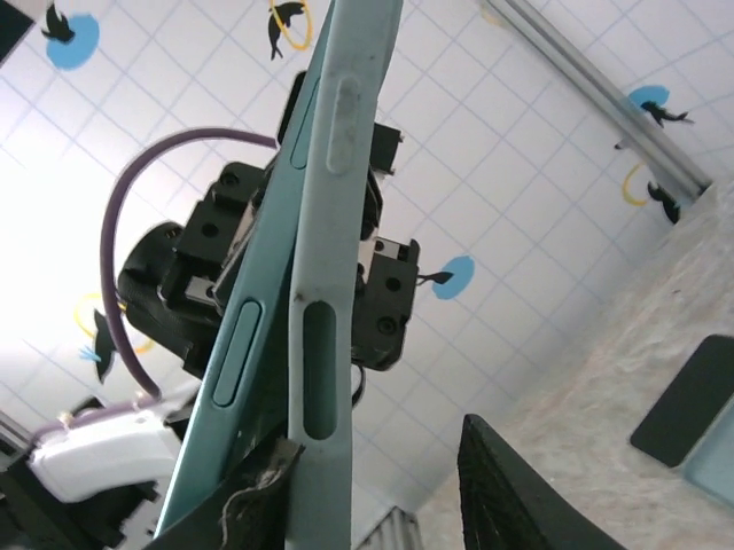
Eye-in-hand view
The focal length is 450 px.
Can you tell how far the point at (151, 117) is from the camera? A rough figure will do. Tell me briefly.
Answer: From the lens, the point at (151, 117) is about 27 inches away.
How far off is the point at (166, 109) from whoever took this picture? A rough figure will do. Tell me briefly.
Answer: The distance between the lens and the point at (166, 109) is 27 inches.
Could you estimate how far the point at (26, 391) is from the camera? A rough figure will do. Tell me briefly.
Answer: Along the camera's viewing axis, the point at (26, 391) is 28 inches out.
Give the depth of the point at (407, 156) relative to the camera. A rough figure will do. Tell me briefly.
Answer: The point at (407, 156) appears at a camera distance of 28 inches.
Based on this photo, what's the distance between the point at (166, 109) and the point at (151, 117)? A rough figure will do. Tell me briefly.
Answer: A string stretched from the point at (166, 109) to the point at (151, 117) would measure 1 inch.
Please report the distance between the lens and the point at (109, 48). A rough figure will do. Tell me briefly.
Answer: The point at (109, 48) lies at roughly 27 inches from the camera.
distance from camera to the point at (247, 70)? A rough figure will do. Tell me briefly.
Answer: Measured from the camera, the point at (247, 70) is 27 inches away.
